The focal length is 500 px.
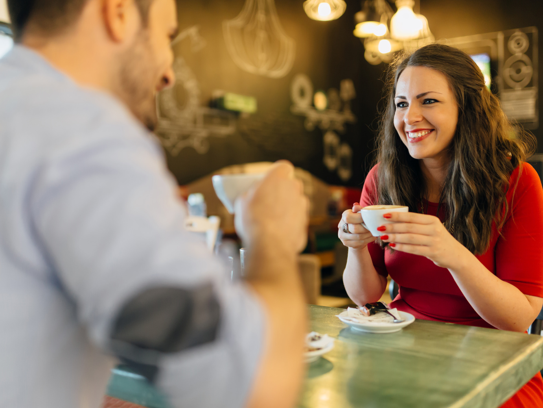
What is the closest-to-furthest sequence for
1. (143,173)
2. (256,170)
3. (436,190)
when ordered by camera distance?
(143,173) < (436,190) < (256,170)

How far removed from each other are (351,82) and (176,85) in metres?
3.82

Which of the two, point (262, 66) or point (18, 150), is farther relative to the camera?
point (262, 66)

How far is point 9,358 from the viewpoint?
508mm

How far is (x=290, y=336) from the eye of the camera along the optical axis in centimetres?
52

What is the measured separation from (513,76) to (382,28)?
276cm

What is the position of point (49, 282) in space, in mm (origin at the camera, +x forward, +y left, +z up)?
(519, 228, -81)

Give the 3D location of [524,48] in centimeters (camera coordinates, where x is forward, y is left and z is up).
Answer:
(674, -337, 207)

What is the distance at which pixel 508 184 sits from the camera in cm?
155

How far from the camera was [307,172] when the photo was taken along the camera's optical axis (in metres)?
7.64

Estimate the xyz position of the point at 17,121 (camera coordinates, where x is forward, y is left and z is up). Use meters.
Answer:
(0.49, 0.25, 0.08)

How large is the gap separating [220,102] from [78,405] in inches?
224

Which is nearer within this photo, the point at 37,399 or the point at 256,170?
the point at 37,399

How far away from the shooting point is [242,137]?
649 centimetres

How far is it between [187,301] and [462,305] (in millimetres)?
1260

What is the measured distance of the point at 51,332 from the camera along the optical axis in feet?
1.73

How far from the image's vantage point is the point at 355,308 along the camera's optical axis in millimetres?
1330

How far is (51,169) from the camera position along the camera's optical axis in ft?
1.46

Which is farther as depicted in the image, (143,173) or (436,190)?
(436,190)

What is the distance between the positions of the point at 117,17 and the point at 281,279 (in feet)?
1.19

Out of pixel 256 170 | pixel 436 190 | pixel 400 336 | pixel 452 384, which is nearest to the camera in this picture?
pixel 452 384

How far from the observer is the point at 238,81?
644 cm

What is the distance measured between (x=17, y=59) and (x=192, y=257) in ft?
1.16
